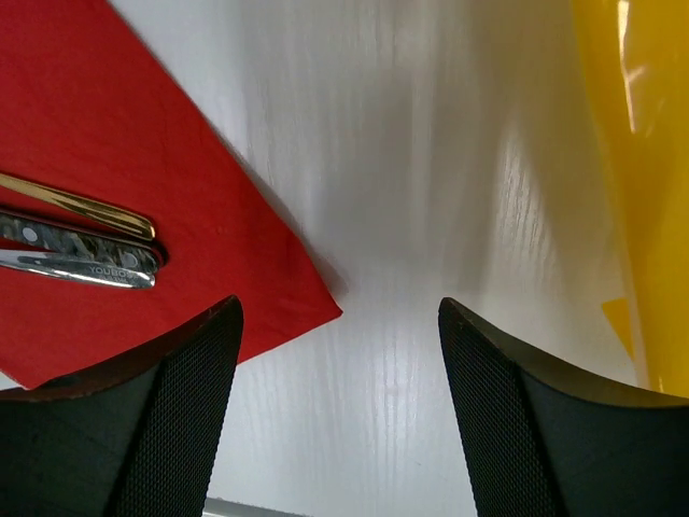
3D distance between the spot at (559,149) and the spot at (498,452) (cm):
9.0
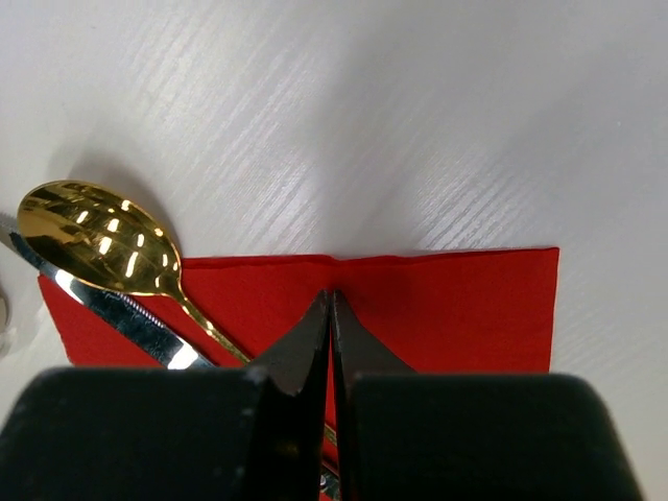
3D distance between the spot at (382,119) and the spot at (541,449) (cm):
11.1
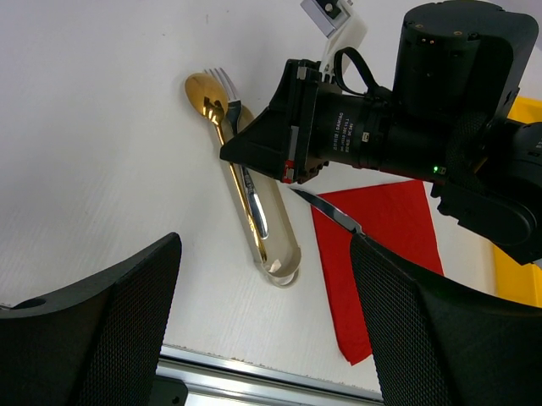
3D distance between the spot at (338,178) and the spot at (386,299) (cm):
31.6
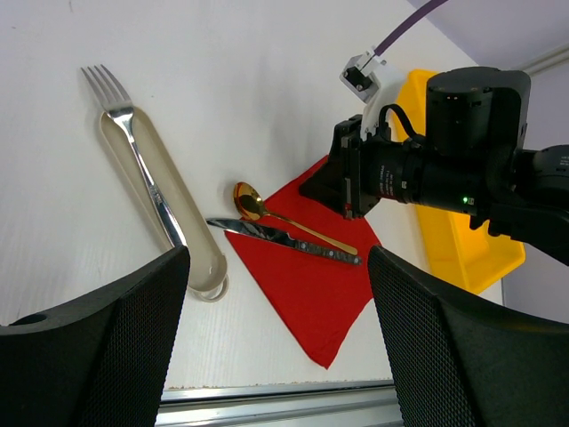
3D distance between the spot at (361,414) and the spot at (444,353) (cm):
42.6
